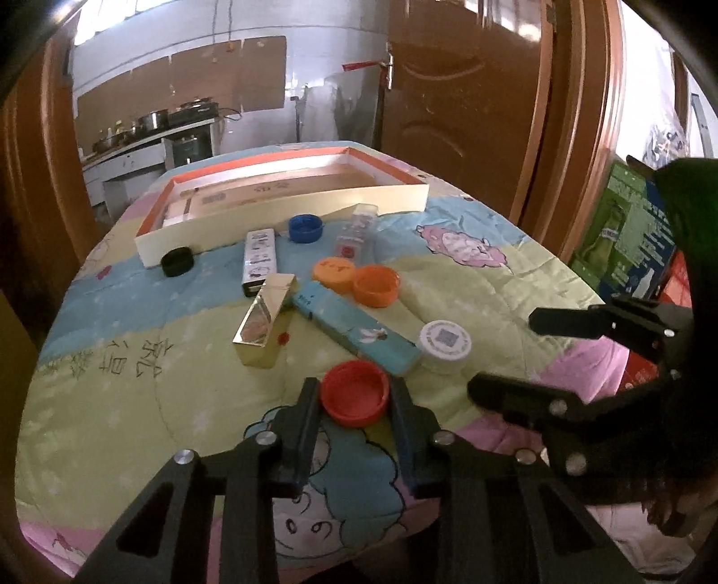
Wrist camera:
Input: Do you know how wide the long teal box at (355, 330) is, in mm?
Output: roughly 23mm
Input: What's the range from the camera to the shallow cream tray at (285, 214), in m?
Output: roughly 0.229m
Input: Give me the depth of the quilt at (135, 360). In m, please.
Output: roughly 0.128m
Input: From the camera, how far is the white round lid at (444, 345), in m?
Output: roughly 0.137m
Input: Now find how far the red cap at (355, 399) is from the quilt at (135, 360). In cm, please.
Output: roughly 13.7cm
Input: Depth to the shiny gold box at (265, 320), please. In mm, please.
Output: roughly 139mm
